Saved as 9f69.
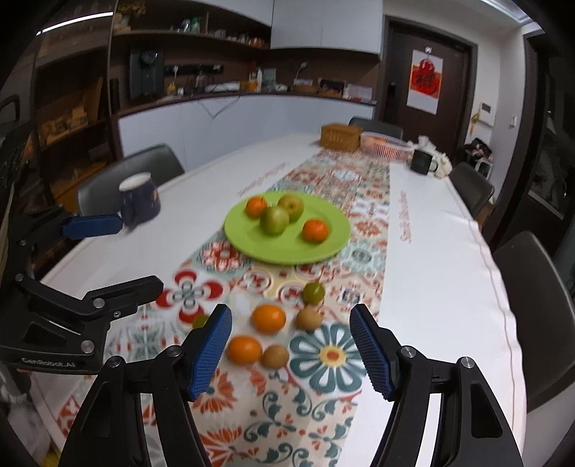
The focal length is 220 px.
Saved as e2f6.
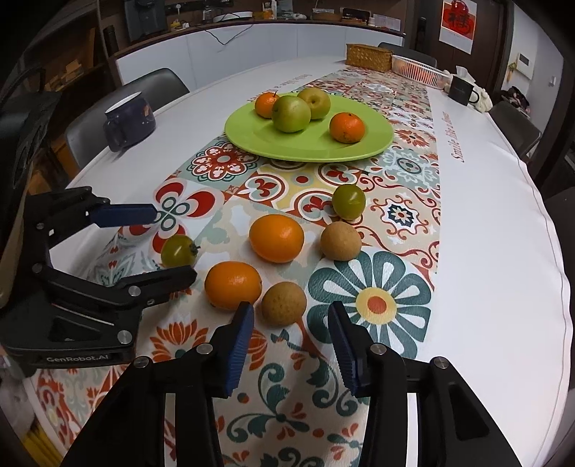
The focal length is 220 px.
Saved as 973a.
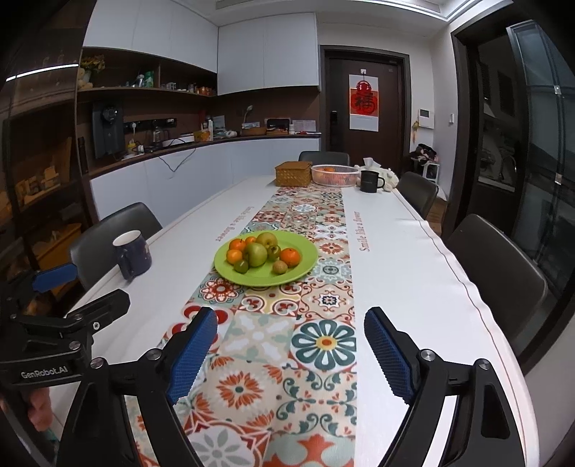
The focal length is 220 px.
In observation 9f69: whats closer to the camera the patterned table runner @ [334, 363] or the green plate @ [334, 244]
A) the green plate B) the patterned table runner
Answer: B)
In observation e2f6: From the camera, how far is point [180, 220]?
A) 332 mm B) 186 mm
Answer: B)
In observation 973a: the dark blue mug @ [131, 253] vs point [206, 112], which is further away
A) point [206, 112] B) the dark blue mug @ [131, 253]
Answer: A)
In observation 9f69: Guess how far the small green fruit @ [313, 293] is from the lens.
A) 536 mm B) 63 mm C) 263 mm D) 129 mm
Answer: C)
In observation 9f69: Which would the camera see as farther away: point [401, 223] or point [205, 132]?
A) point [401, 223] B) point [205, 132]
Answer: B)
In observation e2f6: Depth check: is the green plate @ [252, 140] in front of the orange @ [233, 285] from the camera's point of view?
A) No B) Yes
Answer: A)
